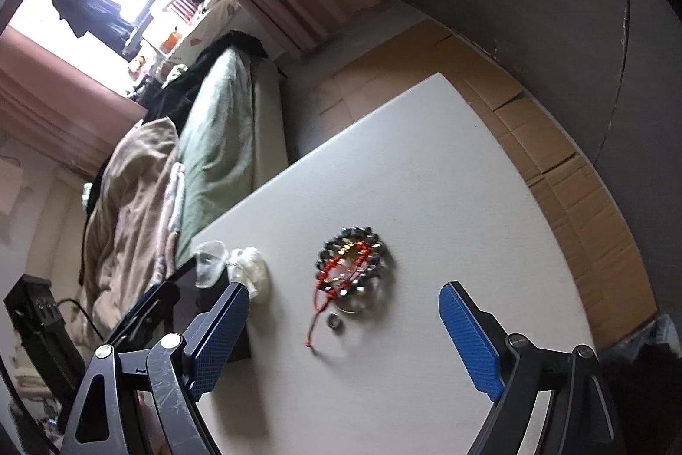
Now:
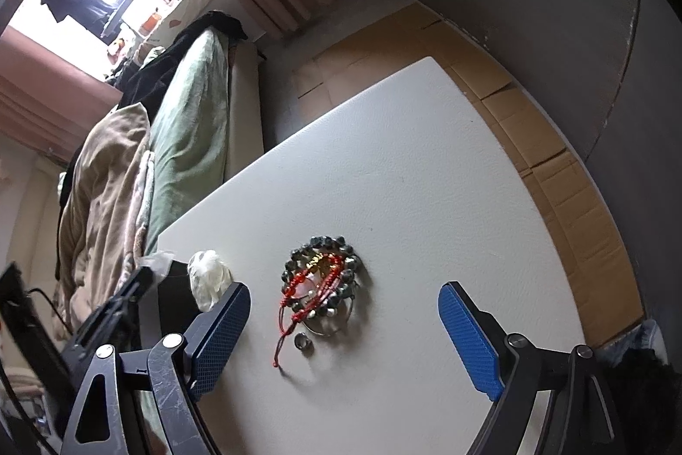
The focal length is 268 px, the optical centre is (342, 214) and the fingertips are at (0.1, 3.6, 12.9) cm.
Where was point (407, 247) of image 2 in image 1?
[425, 234]
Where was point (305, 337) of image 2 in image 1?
[336, 317]
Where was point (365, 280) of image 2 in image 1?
[390, 263]
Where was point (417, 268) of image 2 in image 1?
[434, 251]
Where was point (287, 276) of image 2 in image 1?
[321, 263]
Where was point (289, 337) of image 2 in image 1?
[322, 316]
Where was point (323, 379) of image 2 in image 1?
[352, 354]
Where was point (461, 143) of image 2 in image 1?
[468, 148]
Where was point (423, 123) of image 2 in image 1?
[436, 133]
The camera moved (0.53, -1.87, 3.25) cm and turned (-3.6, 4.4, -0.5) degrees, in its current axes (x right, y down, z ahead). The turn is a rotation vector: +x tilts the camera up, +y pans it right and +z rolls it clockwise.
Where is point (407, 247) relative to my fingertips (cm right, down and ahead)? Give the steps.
Match in image 1: (425, 234)
Lens distortion: small
Corrected for the turn = (425, 234) rotated by (3.6, -4.4, 0.5) degrees = (403, 217)
Parallax in y = 217 - 247 = -30 px
Pixels from centre = 217 - 214 = 3 px
Depth = (focal length × move down - pixels from centre × move ahead) / parallax = (268 × (-1.87) - 3 × 3.25) / (-30) = (-501.16 - 9.75) / (-30) = -510.91 / (-30) = 17.0 cm
Right of the camera = (x - centre x) × depth / focal length = (407 - 342) × 17.0 / 268 = 4.1 cm
Down from the camera = (y - centre y) × depth / focal length = (247 - 214) × 17.0 / 268 = 2.1 cm
From the fingertips = (right, down, depth) - fingertips = (4.1, 2.1, 17.0) - (0.1, 3.6, 12.9) = (4.0, -1.5, 4.1) cm
Is that point where the fingertips would close? no
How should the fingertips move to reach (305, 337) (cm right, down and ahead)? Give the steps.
Match in image 1: (336, 317)
Lens distortion: too large to triangulate
Depth ≈ 17.7 cm
Right of the camera ≈ -2.6 cm
Down from the camera ≈ 8.8 cm
From the fingertips = (right, down, depth) - fingertips = (-2.6, 8.8, 17.7) - (0.1, 3.6, 12.9) = (-2.7, 5.2, 4.8) cm
Is that point where the fingertips would close? no
